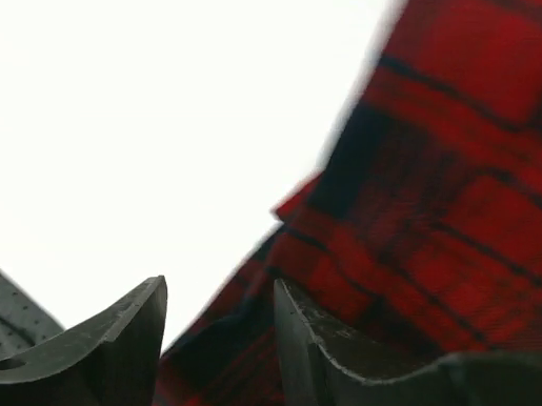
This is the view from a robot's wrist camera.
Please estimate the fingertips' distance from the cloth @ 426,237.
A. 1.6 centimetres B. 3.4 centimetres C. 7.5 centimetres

C.

